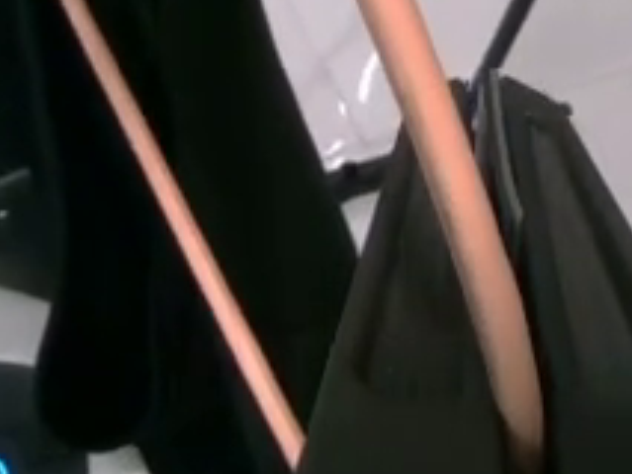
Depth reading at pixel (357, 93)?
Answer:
Somewhere near 1.34 metres.
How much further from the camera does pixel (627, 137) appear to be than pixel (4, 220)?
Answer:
Looks like 1.02 metres.
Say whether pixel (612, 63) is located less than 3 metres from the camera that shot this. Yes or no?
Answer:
yes
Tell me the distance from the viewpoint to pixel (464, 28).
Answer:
Close to 1.43 metres.
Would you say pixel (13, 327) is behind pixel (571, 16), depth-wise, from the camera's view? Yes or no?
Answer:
no
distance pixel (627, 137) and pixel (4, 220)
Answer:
Just about 1.18 metres.
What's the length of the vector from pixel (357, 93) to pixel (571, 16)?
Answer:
Best guess: 0.40 metres.
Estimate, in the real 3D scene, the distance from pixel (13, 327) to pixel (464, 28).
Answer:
Approximately 1.19 metres.
